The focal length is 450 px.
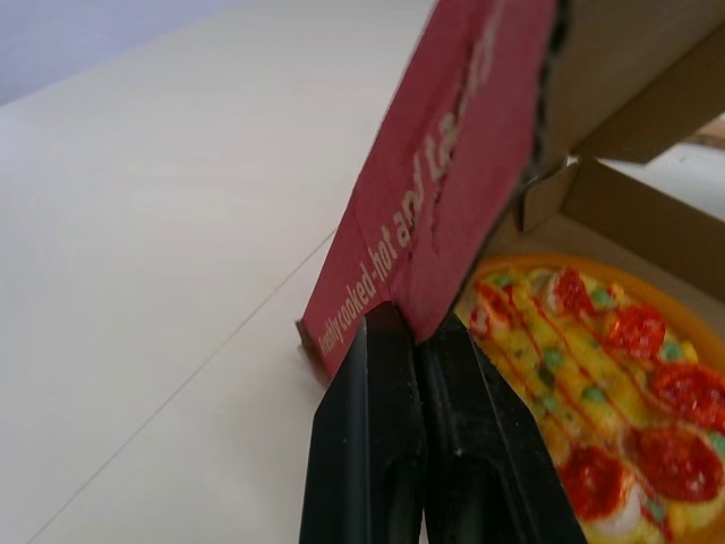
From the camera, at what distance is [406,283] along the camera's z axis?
0.288 feet

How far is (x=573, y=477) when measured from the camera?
0.630 ft

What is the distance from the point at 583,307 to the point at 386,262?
19.6cm

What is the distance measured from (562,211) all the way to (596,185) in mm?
32

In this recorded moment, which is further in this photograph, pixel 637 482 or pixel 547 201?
pixel 547 201

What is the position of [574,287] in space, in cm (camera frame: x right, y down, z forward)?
(12.2, 0.8, 25.9)

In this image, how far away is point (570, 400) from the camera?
21.8cm

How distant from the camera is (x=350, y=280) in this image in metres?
0.12

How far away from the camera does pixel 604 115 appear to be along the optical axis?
9.53 inches

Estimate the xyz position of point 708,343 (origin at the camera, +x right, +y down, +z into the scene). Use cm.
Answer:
(17.9, 3.6, 23.0)

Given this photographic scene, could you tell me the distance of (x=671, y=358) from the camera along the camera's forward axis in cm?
22.6

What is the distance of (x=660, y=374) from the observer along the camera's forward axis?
0.726 feet

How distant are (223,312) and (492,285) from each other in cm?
16.5

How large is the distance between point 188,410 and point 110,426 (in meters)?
0.04

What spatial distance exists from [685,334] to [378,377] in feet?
0.78

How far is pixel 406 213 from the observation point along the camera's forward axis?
0.08 metres

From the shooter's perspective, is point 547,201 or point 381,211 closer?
point 381,211

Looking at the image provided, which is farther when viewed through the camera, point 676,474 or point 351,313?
point 676,474

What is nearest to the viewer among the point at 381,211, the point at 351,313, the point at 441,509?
the point at 441,509

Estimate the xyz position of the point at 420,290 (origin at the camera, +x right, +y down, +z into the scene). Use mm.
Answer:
(10, 3, 81)

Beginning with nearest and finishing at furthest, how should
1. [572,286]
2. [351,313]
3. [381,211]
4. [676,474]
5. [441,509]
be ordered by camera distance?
[441,509] → [381,211] → [351,313] → [676,474] → [572,286]

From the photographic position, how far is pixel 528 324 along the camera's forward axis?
0.810ft
